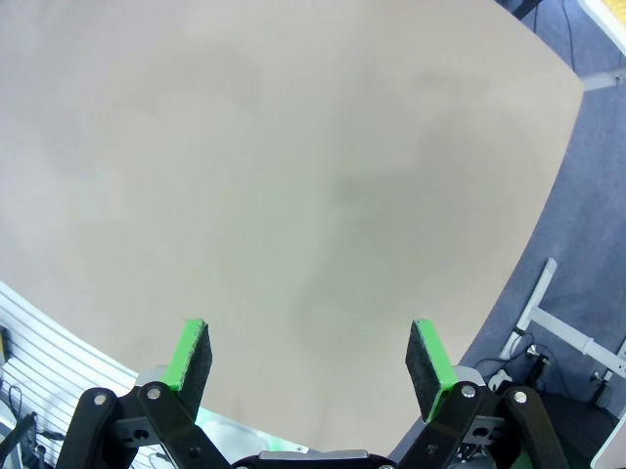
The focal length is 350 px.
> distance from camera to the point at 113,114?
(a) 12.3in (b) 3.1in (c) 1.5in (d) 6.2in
a
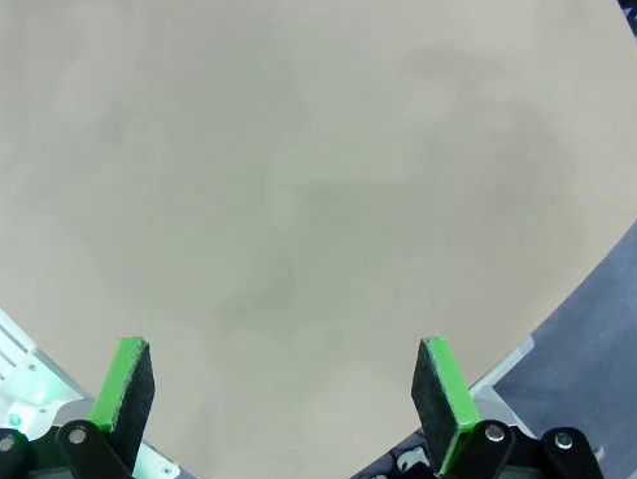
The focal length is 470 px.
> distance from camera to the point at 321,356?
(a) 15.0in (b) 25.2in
a
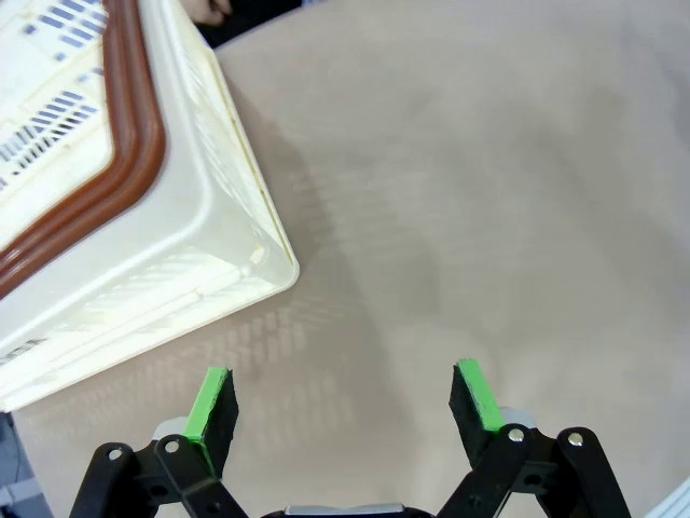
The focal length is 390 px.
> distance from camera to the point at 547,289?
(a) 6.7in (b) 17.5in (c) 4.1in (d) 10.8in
d
